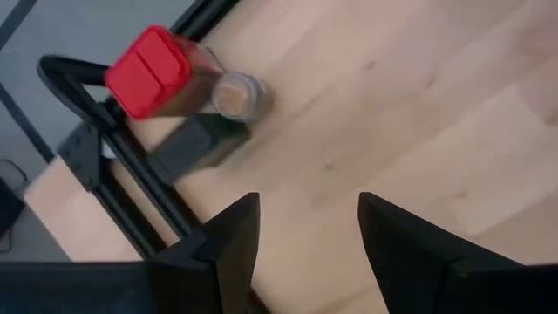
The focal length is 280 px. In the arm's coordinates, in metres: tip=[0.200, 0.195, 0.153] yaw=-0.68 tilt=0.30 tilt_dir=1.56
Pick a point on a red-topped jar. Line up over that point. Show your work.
Red-topped jar: at (161, 77)
Going straight down, the gripper lands at: (325, 161)
Error right in the image: about -0.112 m
Error up in the image: about 0.067 m
Image right, in the arm's axes = (cos(yaw), sin(yaw)) = (cos(-0.68), sin(-0.68)) = (0.778, -0.629)
Image up, in the arm's axes = (-sin(yaw), cos(yaw)) = (0.629, 0.778)
Move = error right * image right + error up * image up = -0.112 * (0.778, -0.629) + 0.067 * (0.629, 0.778) = (-0.045, 0.123) m
Goal = tip + move = (0.200, 0.195) + (-0.045, 0.123) = (0.155, 0.318) m
Length of the move = sqrt((-0.045)^2 + 0.123^2) = 0.131 m
Lined up to begin with (within 0.02 m)? 0.131 >= 0.02, so no
